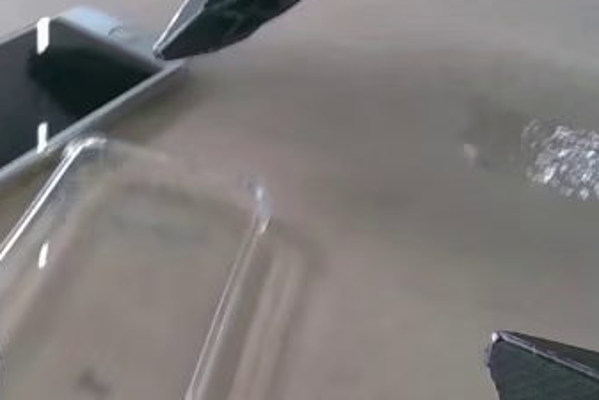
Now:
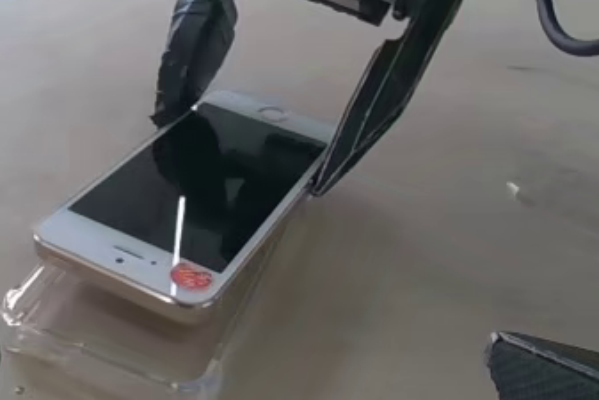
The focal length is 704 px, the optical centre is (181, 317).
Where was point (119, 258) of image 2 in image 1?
moved
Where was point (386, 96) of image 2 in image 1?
moved
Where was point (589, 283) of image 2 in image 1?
[570, 263]
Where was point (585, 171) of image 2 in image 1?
[534, 115]
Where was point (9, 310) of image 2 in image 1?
out of view
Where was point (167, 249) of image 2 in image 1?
moved
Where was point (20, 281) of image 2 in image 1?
out of view
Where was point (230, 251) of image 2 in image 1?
moved
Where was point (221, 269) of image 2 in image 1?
moved
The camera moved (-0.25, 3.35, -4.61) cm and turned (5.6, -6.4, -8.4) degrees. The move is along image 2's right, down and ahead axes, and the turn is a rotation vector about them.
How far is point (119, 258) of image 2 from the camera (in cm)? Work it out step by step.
In image 1: it moved, so can't triangulate
Depth by eye ≈ 18.8 cm
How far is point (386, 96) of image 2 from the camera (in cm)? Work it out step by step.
In image 1: it moved, so can't triangulate
Depth by eye ≈ 21.9 cm
